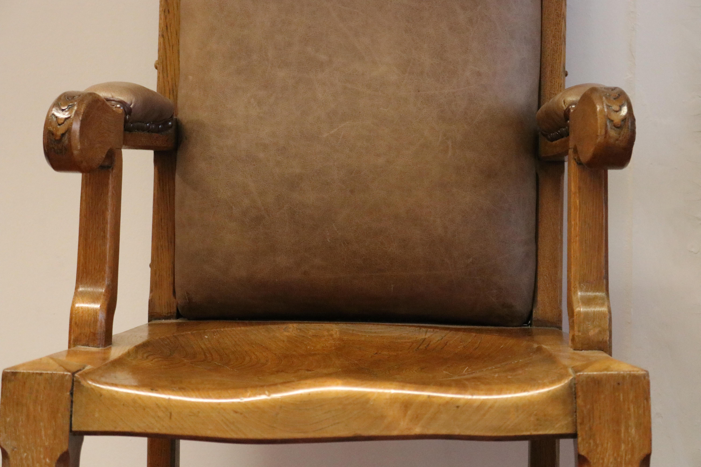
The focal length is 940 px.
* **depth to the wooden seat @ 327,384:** 0.82 meters.
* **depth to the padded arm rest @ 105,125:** 0.96 meters.
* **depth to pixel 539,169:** 1.21 meters.
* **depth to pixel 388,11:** 1.21 meters.
